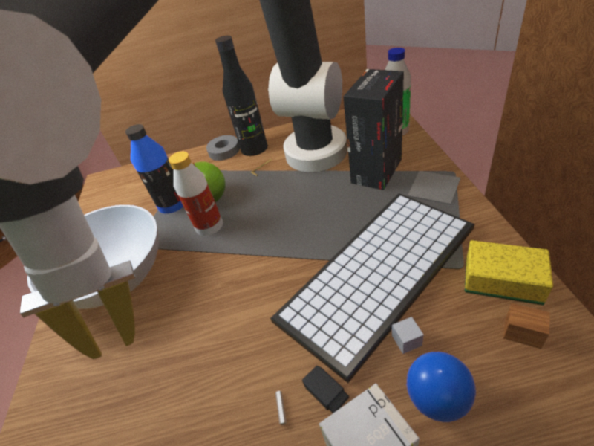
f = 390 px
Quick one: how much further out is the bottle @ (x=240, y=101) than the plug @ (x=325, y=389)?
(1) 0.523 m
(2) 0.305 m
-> (2)
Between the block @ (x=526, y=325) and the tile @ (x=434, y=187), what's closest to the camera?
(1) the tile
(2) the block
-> (2)
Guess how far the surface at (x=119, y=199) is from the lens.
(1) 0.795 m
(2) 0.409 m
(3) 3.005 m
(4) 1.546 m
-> (1)
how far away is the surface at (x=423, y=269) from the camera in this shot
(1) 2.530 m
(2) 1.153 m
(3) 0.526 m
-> (3)
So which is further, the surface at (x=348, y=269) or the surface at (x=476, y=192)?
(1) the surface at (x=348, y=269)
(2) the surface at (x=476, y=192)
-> (2)
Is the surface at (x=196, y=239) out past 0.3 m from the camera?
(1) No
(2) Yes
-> (2)
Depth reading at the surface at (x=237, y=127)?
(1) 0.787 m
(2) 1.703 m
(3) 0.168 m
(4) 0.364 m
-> (1)
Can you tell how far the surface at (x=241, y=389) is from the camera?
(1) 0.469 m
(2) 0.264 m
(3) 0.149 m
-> (1)
